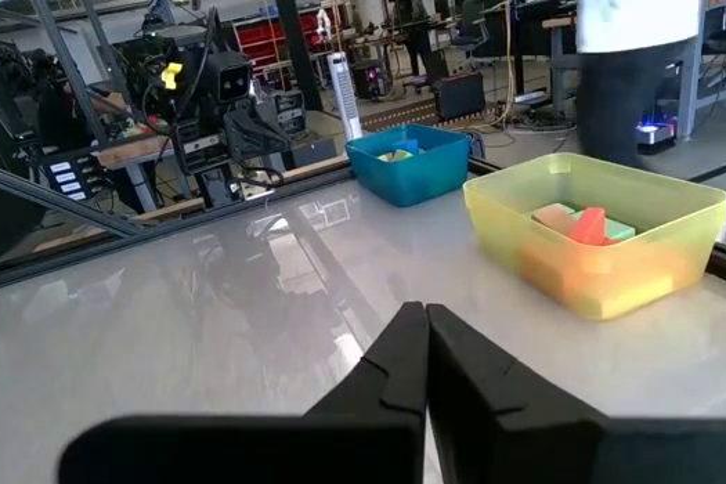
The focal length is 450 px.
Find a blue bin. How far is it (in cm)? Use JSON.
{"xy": [412, 180], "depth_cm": 58.1}
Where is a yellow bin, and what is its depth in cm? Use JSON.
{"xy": [606, 281], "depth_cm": 31.2}
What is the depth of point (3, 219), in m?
0.706
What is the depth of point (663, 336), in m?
0.283
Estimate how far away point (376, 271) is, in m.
0.429
